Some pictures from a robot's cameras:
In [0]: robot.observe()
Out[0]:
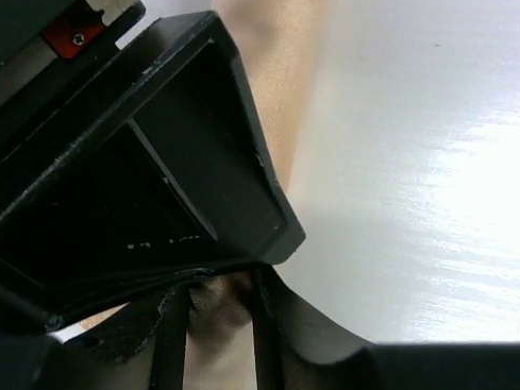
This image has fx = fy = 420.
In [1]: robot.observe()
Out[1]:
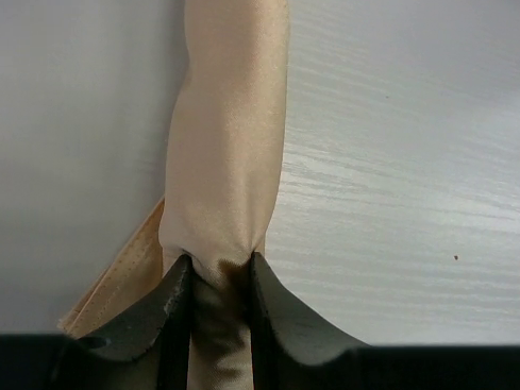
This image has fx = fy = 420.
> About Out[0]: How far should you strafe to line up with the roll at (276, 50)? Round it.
right 2 cm
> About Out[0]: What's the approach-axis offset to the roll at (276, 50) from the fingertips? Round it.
approx. 4 cm
